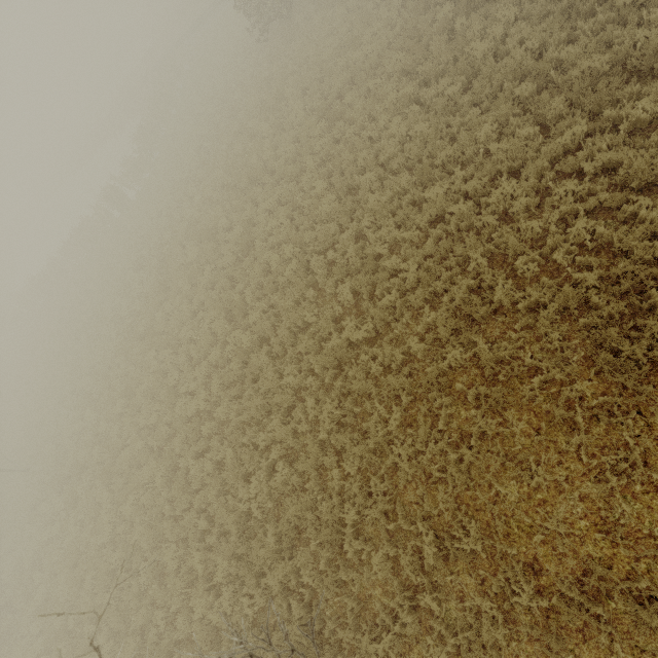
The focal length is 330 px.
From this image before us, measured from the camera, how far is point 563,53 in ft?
26.2

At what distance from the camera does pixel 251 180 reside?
15633 mm

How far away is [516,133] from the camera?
26.3 feet

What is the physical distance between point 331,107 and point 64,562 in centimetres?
2095

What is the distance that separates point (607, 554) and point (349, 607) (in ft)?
15.1

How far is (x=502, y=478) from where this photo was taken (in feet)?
19.6

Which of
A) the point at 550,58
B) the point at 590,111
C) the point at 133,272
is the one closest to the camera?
the point at 590,111

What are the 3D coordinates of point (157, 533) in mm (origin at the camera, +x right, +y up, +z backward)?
(-5402, -6441, -10383)

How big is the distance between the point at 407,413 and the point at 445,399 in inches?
37.2

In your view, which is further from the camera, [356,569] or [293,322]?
[293,322]

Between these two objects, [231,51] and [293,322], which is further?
[231,51]

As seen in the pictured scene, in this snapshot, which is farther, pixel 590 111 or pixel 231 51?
pixel 231 51

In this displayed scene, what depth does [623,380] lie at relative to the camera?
5.27 metres

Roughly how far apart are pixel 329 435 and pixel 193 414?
5.85m

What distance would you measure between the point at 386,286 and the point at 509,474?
497cm

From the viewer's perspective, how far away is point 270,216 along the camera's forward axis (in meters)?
12.8

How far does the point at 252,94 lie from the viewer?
18.4 meters

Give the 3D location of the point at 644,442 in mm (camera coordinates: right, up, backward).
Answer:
(4894, -1764, -5109)

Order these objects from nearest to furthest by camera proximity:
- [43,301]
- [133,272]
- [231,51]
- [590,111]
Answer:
[590,111], [133,272], [231,51], [43,301]

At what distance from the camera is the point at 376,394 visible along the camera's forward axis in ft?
25.9

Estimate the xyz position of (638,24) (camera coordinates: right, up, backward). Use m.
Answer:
(7.13, 7.01, -7.57)
